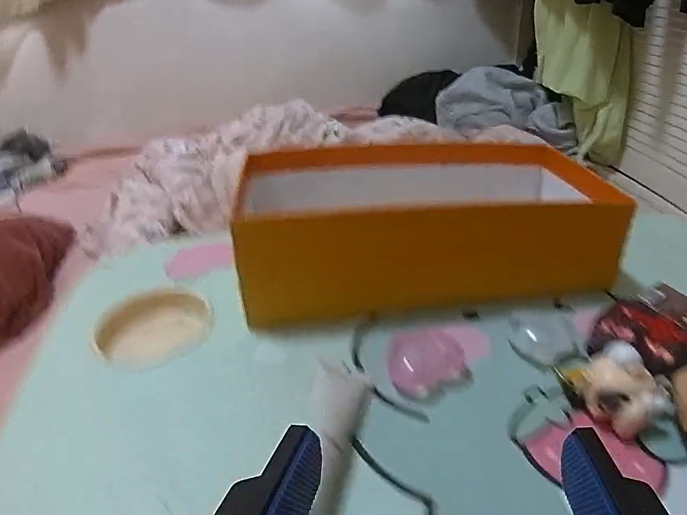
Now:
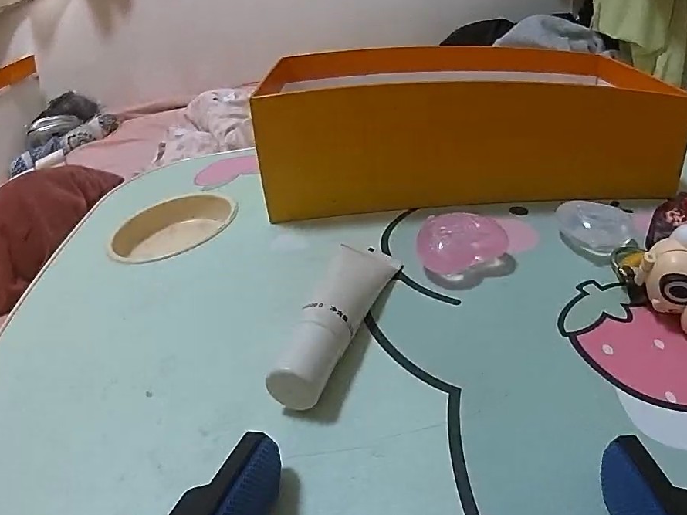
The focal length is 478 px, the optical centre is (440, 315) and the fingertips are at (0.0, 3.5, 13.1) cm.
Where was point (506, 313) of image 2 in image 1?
[466, 425]
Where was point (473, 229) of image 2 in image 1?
[435, 348]
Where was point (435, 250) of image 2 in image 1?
[403, 368]
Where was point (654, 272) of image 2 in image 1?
[591, 388]
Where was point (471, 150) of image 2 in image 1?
[429, 264]
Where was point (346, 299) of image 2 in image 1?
[333, 424]
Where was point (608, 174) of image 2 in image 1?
[552, 275]
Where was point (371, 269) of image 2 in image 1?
[350, 391]
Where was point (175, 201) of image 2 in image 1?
[150, 295]
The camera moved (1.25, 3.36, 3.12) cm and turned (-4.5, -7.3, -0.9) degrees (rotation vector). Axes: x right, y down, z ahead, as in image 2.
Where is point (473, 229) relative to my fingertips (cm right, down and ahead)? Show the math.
Same point in image 1: (435, 348)
Lens distortion: small
Corrected for the turn = (435, 348) rotated by (4.5, 7.3, 0.9) degrees = (496, 311)
Disparity in y = 311 − 229 = 82 px
Pixels from centre = 311 − 315 = -4 px
Depth = (focal length × move down − pixels from centre × move ahead) ÷ disparity = (478 × 3.36 − (-4) × 3.12) ÷ 82 = (1606.08 − (-12.48)) ÷ 82 = 1618.56 ÷ 82 = 19.7 cm
Right of the camera = (x − centre x) × depth ÷ focal length = (473 − 440) × 19.7 ÷ 478 = 1.4 cm
Down from the camera = (y − centre y) × depth ÷ focal length = (229 − 315) × 19.7 ÷ 478 = -3.5 cm
From the fingertips = (right, down, depth) − fingertips = (1.4, -3.5, 19.7) − (0.0, 3.5, 13.1) = (1.4, -7.0, 6.6) cm
Would the fingertips close on that exact spot? no
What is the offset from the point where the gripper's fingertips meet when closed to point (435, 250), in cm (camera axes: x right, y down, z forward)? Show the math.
Same point in image 1: (403, 368)
Lens distortion: small
Corrected for the turn = (403, 368) rotated by (4.5, 7.3, 0.9) degrees = (464, 330)
Disparity in y = 330 − 250 = 80 px
Pixels from centre = 330 − 315 = 15 px
Depth = (focal length × move down − pixels from centre × move ahead) ÷ disparity = (478 × 3.36 − 15 × 3.12) ÷ 80 = (1606.08 − 46.8) ÷ 80 = 1559.28 ÷ 80 = 19.5 cm
Right of the camera = (x − centre x) × depth ÷ focal length = (435 − 440) × 19.5 ÷ 478 = -0.2 cm
Down from the camera = (y − centre y) × depth ÷ focal length = (250 − 315) × 19.5 ÷ 478 = -2.7 cm
From the fingertips = (right, down, depth) − fingertips = (-0.2, -2.7, 19.5) − (0.0, 3.5, 13.1) = (-0.2, -6.2, 6.4) cm
Would the fingertips close on that exact spot? no
